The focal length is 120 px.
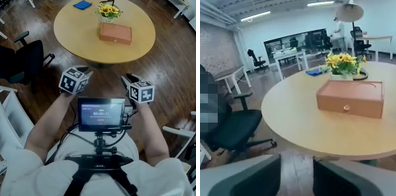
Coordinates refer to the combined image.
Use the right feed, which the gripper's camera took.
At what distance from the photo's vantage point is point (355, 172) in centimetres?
7.1

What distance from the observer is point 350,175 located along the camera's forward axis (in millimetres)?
68

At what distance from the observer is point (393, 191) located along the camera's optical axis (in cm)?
4.5

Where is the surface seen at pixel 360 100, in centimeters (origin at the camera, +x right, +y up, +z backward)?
(20.2, -0.8, -37.3)

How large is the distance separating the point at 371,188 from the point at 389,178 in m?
0.017

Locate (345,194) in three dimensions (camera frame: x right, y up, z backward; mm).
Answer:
(30, -62, -63)

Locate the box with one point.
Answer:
(350, 97)

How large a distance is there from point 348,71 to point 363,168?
0.559 m

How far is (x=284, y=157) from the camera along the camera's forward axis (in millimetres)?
1104

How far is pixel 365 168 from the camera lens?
0.074 metres

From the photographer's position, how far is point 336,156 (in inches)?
11.16

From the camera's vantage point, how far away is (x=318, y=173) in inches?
3.67

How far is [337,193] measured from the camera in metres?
0.070
